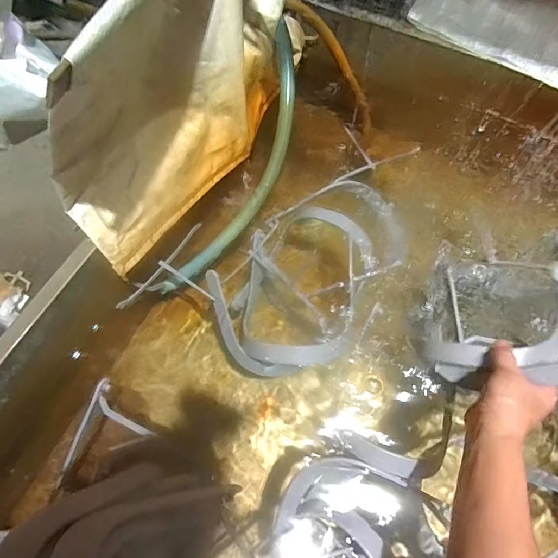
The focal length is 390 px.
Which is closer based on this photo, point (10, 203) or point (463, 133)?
point (463, 133)

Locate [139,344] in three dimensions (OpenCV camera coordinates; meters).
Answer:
(-0.223, 0.105, 0.620)

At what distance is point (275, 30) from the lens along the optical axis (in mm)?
594

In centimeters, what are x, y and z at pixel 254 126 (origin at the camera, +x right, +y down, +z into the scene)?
(-4.0, -24.8, 63.1)

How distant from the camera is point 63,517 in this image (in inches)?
10.08

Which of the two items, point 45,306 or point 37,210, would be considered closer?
point 45,306

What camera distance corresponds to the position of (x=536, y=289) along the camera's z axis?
54.7 centimetres

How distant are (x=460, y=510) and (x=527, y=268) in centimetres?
36.0

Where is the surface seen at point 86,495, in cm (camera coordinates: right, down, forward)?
(-13.9, 15.7, 28.1)

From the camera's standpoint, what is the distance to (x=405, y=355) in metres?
0.508

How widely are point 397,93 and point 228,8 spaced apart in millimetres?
351

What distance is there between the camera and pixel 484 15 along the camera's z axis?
595mm

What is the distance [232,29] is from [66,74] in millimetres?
301

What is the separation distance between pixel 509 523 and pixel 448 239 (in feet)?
1.221

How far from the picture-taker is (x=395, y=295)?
547 millimetres

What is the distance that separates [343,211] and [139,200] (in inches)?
11.74

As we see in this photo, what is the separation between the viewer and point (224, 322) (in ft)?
1.777

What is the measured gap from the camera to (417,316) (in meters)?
0.531

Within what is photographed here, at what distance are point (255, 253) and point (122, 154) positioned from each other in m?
0.222

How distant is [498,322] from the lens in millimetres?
530

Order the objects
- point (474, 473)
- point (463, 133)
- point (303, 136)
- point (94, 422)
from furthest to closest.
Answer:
1. point (303, 136)
2. point (463, 133)
3. point (94, 422)
4. point (474, 473)

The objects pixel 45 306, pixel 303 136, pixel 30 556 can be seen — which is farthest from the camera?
pixel 303 136

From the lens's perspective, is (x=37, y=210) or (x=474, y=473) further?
(x=37, y=210)
